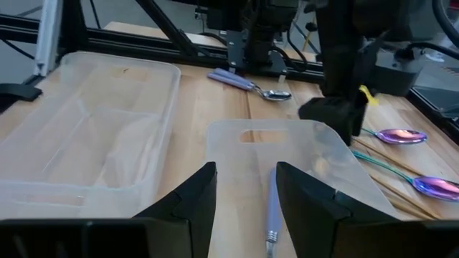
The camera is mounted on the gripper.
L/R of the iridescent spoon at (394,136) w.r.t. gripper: right
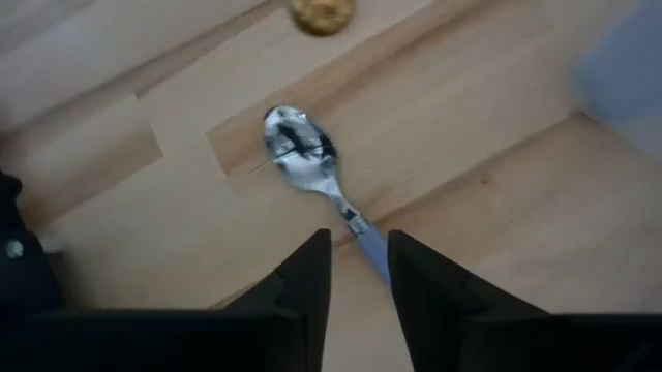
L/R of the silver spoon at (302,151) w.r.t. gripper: left
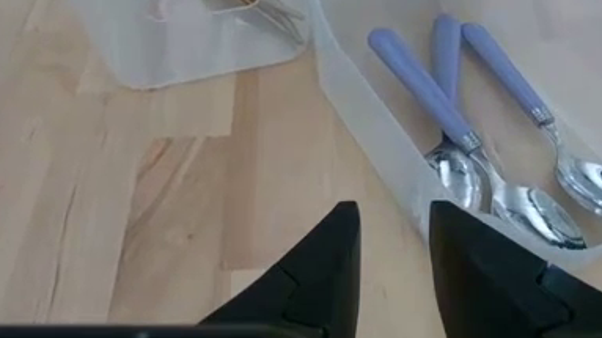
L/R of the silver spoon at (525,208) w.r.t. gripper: right
